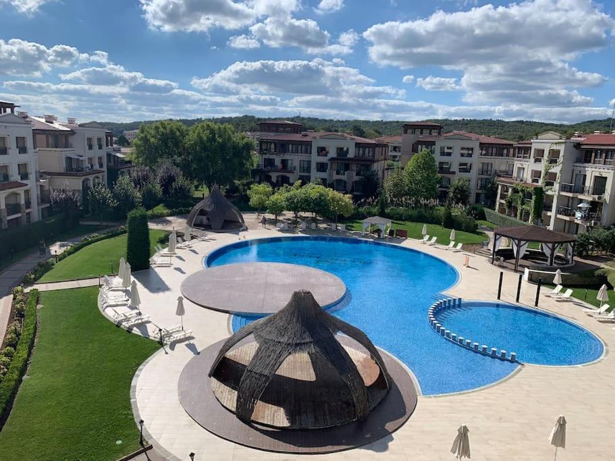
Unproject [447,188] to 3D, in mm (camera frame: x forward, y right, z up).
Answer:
(61406, 19095, 5692)

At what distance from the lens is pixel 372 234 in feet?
143

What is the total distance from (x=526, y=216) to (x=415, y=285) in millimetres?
25362

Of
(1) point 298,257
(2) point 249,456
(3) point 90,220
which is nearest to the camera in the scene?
(2) point 249,456

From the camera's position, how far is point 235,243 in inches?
1524

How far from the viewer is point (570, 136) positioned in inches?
1845

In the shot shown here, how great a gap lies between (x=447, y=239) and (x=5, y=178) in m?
39.6

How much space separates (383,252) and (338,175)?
23.5 metres

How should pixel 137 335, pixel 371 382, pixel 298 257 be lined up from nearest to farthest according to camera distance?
pixel 371 382 → pixel 137 335 → pixel 298 257

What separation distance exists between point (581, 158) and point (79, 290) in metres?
45.2

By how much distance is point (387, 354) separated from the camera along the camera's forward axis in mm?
19578

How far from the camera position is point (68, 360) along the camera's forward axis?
57.3 feet

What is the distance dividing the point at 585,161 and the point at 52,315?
46.2 meters

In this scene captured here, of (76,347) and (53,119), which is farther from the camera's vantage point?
(53,119)

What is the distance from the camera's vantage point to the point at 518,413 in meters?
15.6

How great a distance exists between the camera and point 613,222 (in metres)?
39.3

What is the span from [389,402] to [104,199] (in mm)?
36358

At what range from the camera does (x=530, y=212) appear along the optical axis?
45.7m

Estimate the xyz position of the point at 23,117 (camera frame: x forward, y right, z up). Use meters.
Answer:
(45.34, -28.47, 11.32)

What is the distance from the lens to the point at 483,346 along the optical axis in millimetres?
20484

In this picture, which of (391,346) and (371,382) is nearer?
(371,382)

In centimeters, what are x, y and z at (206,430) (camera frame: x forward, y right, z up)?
(1363, -306, -605)

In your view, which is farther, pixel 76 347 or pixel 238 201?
pixel 238 201
